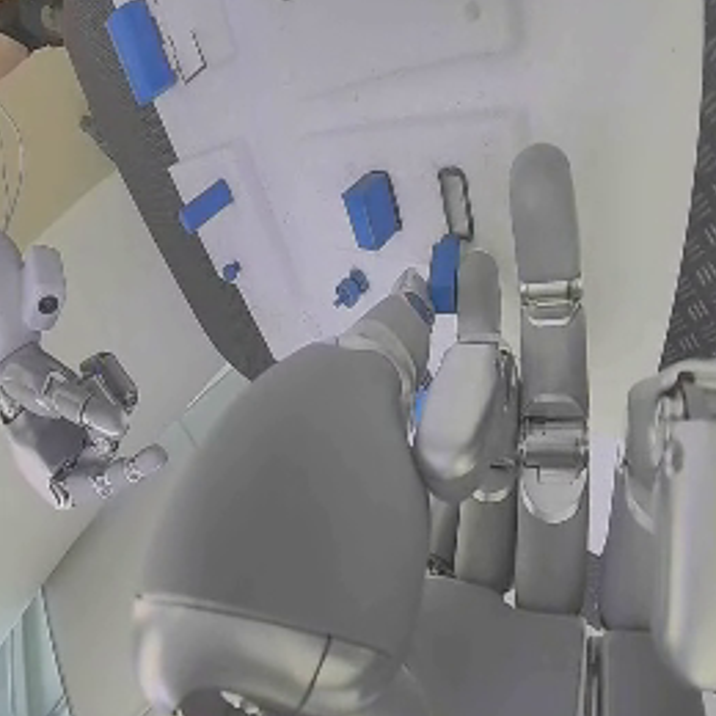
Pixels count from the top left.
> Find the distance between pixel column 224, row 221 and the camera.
About 27.5 cm.
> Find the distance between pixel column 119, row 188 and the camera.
About 117.8 cm.
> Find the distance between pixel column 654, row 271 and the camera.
About 9.0 cm.
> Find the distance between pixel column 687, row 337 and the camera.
About 9.6 cm.
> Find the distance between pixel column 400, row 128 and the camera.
About 12.5 cm.
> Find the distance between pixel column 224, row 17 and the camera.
About 15.5 cm.
